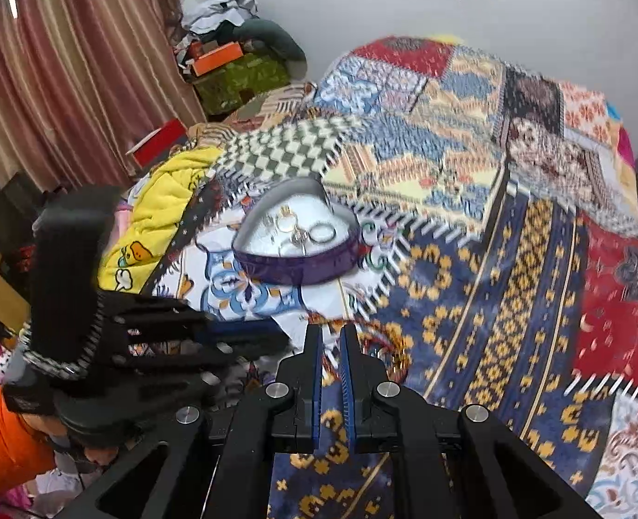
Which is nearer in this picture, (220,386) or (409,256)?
(220,386)

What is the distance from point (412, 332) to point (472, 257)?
72 millimetres

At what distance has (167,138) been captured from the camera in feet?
3.493

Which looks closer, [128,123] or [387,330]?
[387,330]

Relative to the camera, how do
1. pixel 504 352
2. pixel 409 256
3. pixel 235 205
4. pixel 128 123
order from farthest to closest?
1. pixel 128 123
2. pixel 235 205
3. pixel 409 256
4. pixel 504 352

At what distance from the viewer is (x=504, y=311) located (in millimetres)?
169

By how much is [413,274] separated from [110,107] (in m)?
1.928

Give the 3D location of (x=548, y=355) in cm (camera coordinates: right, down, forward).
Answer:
(14.4, 6.0, 13.0)

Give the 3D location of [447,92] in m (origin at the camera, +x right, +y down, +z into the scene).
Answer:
(0.261, -0.342, 0.471)

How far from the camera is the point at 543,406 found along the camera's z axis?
105 millimetres

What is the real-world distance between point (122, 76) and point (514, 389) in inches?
82.64

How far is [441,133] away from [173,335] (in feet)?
1.170

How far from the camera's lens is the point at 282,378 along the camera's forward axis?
87 mm

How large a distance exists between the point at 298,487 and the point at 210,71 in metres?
1.732

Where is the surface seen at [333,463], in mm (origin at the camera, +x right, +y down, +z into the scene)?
(7, 114, 131)

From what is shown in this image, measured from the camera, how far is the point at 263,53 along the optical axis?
1.328 metres

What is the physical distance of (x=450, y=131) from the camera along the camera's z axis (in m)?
0.322

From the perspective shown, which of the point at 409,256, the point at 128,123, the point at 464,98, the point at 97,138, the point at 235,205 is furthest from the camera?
the point at 128,123

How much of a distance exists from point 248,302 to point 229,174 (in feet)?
0.628

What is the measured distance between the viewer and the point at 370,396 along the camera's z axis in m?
0.077

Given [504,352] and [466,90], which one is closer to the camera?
[504,352]

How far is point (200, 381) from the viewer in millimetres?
117

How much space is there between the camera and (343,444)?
0.139 m
